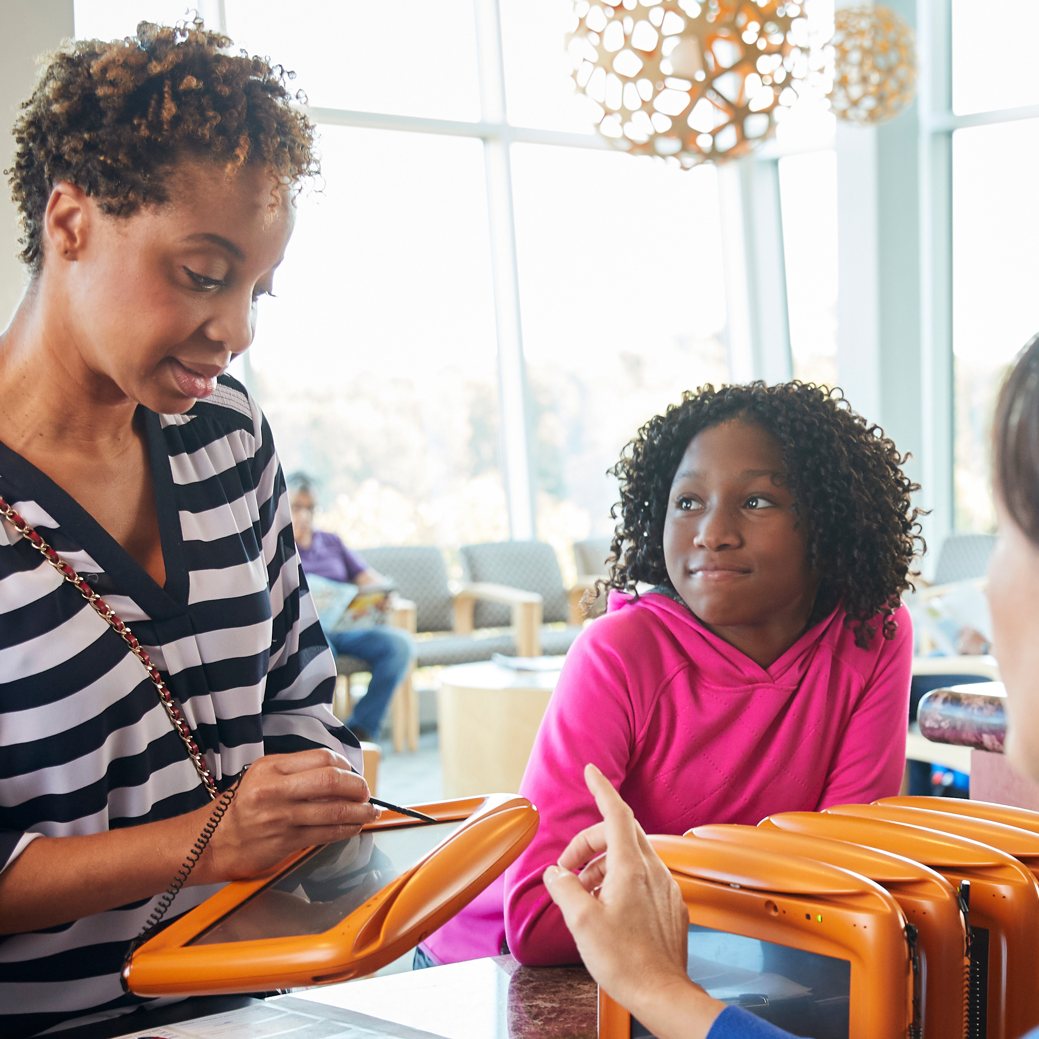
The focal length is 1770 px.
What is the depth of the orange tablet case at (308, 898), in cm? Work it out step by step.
Edge pixels: (128, 990), (537, 827)
Real size ≈ 33.4 cm
Size in the image = √((537 − 128)² + (990 − 827)²) = 440 px
Depth = focal length × real size / size in the image = 1770 × 33.4 / 440 = 134.4 cm
